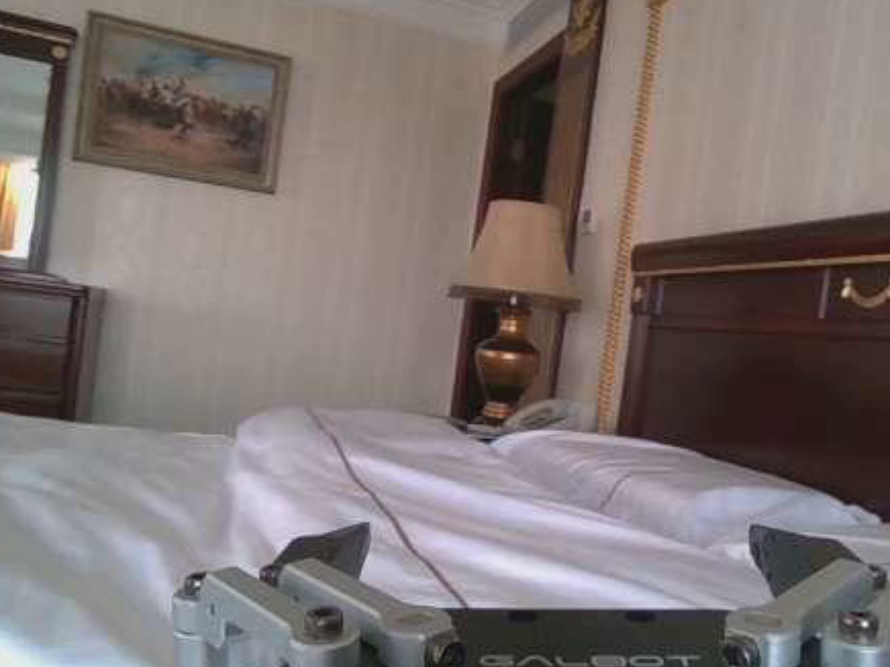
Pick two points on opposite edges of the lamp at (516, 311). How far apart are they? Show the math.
Physical size ≈ 58.0 cm
Edges: (495, 203), (531, 381)
Apparent size = √((531 - 495)² + (381 - 203)²) = 182 px
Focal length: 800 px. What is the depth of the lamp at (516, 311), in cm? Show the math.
Distance from the camera = focal length · physical size / apparent size = 800 · 58.0 / 182 = 254.9 cm
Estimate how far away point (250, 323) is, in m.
3.51
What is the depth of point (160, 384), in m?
3.39
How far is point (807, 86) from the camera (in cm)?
173.0
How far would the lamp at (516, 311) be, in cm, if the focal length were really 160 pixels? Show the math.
Distance from the camera = focal length · physical size / apparent size = 160 · 58.0 / 182 = 51.0 cm
